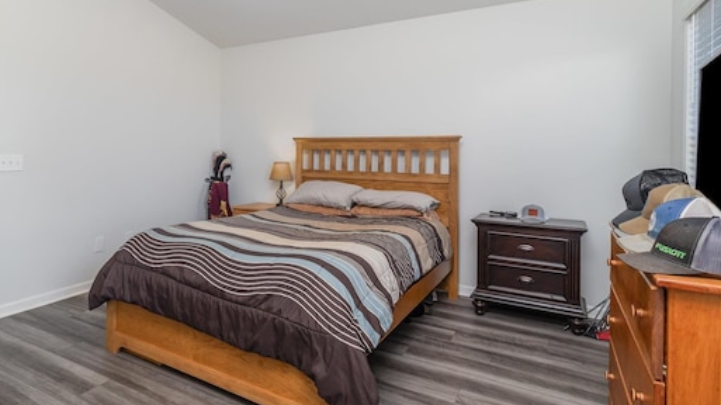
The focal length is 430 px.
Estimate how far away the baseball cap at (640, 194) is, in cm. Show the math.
Opposite edges: (611, 223), (687, 174)
True span ≈ 38.9 cm
Apparent span = sqrt((687 - 611)^2 + (223 - 174)^2) = 90 px
Depth = focal length * true span / apparent span = 430 * 38.9 / 90 = 185.9 cm
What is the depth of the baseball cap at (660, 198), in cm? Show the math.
Opposite edges: (620, 231), (689, 184)
True span ≈ 28.7 cm
Apparent span = sqrt((689 - 620)^2 + (231 - 184)^2) = 83 px
Depth = focal length * true span / apparent span = 430 * 28.7 / 83 = 148.7 cm
